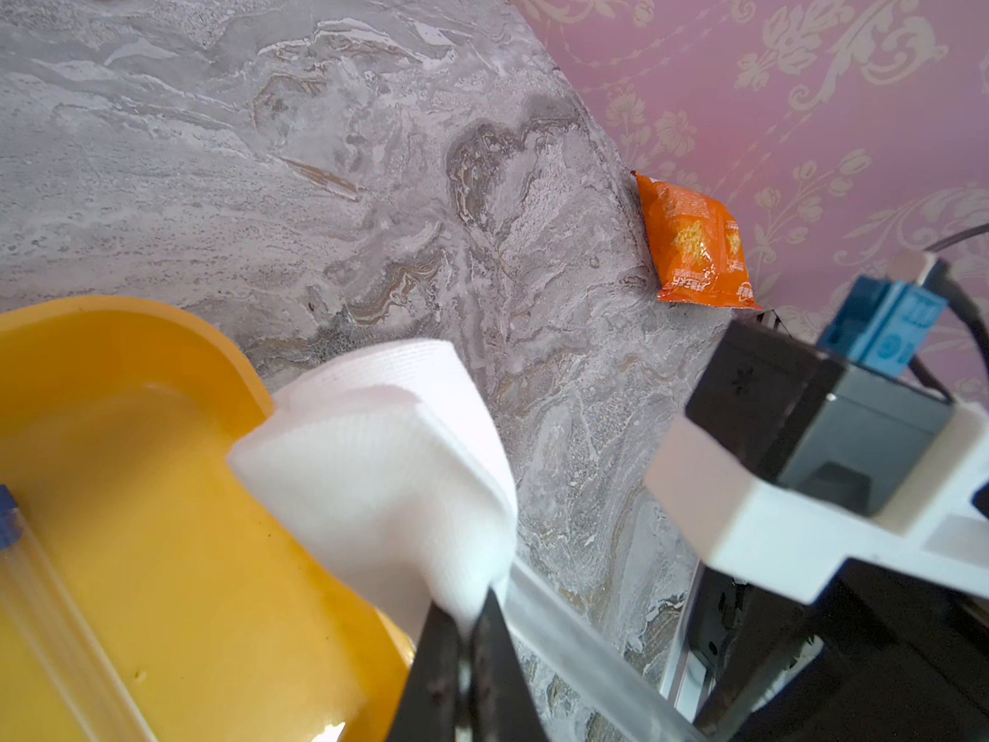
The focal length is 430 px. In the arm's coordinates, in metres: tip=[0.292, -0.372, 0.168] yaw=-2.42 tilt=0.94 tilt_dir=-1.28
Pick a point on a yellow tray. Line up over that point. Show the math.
Yellow tray: at (91, 403)
Spot straight below the gripper: (317, 567)
Error right in the image ≈ -0.104 m
Error up in the image ≈ 0.065 m
Image right, in the arm's axes = (cos(yaw), sin(yaw)) = (cos(-2.42), sin(-2.42)) = (-0.751, -0.661)
Image up, in the arm's axes = (-sin(yaw), cos(yaw)) = (0.661, -0.751)
Move = error right * image right + error up * image up = -0.104 * (-0.751, -0.661) + 0.065 * (0.661, -0.751) = (0.121, 0.020) m
Target = tip + move = (0.292, -0.372) + (0.121, 0.020) = (0.413, -0.352) m
Length of the move = sqrt(0.121^2 + 0.020^2) = 0.123 m
Already lined up (within 0.02 m)? 0.123 >= 0.02, so no
